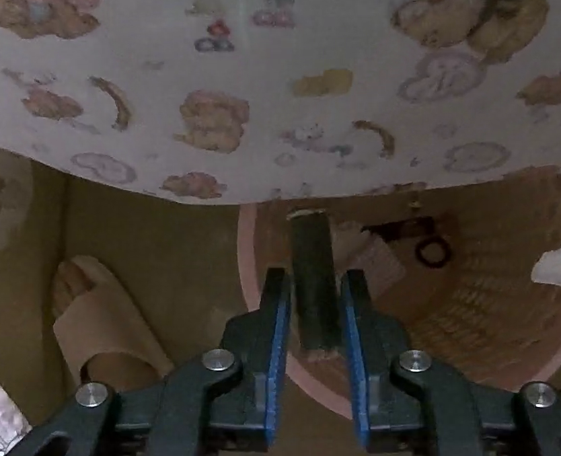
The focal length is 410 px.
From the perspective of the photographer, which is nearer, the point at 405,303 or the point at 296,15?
the point at 296,15

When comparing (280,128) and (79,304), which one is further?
(79,304)

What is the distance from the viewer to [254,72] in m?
0.105

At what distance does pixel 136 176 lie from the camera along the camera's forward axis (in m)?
0.191

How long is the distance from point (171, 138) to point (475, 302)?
1.077ft

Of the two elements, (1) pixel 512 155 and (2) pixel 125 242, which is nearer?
(1) pixel 512 155

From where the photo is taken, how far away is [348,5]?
7.6 centimetres

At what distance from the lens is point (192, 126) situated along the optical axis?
139 millimetres

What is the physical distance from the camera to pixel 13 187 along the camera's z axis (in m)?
0.283

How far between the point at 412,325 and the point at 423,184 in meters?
0.259

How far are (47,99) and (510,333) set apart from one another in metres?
0.329

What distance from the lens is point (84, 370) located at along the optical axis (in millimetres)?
398

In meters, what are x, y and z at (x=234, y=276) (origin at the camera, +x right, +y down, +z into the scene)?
(-0.052, 0.054, 0.460)

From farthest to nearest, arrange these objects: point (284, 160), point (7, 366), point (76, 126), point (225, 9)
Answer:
point (7, 366)
point (284, 160)
point (76, 126)
point (225, 9)

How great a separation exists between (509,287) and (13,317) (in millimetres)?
484

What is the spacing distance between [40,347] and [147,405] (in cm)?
43.8

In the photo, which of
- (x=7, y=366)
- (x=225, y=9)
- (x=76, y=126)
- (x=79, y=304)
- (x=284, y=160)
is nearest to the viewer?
(x=225, y=9)

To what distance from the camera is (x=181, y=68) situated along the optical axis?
0.103 metres

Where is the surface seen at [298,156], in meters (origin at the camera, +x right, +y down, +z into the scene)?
(0.007, -0.029, 0.164)

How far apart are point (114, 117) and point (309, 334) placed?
9.6cm

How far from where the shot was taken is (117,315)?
0.429 meters

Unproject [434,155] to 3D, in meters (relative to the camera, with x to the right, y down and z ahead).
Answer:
(0.064, -0.029, 0.161)

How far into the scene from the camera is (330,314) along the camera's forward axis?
0.116 metres
